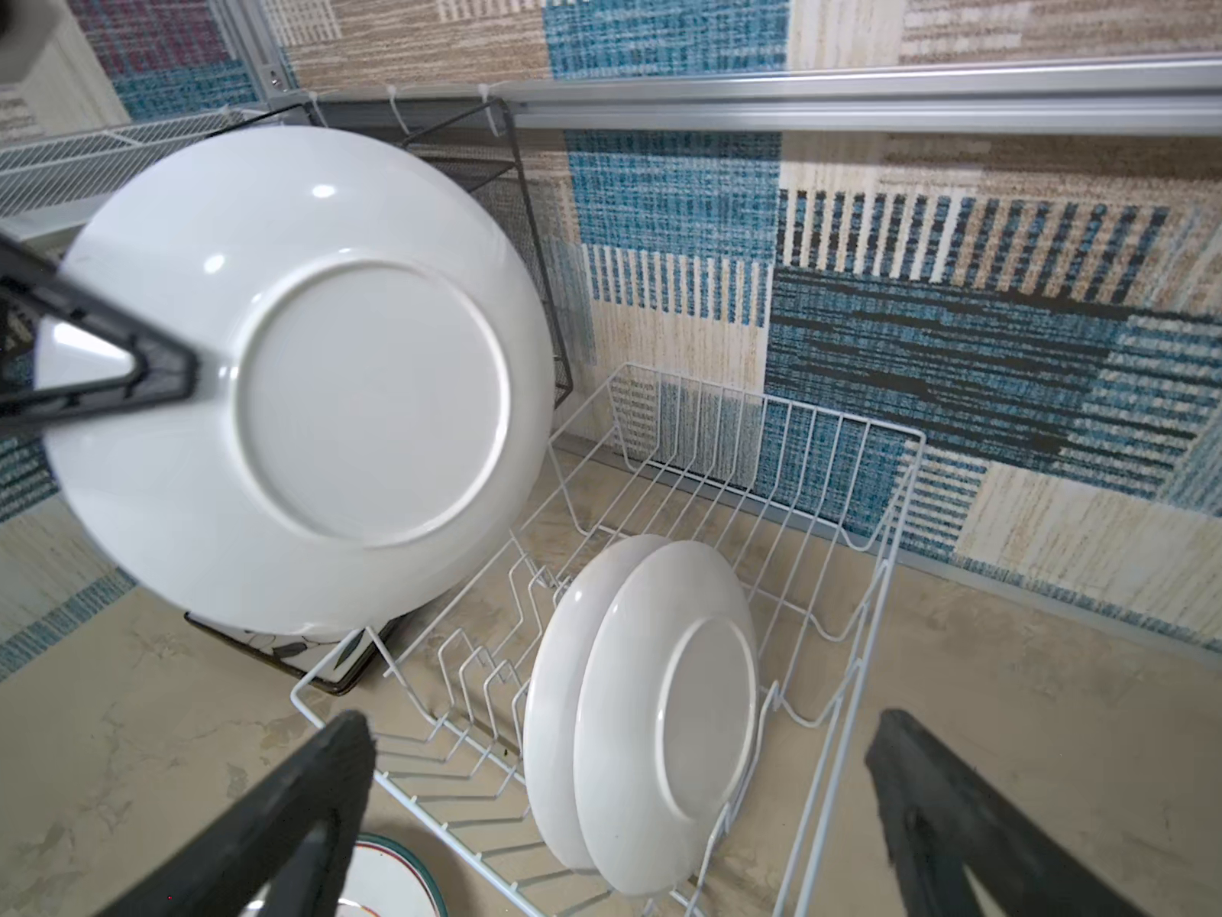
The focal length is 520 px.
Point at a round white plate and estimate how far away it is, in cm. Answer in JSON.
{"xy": [298, 501], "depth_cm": 19.5}
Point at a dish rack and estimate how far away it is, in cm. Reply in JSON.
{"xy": [777, 479], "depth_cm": 59.1}
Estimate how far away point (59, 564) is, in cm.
59.6
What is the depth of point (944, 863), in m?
0.079
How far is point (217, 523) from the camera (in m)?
0.184
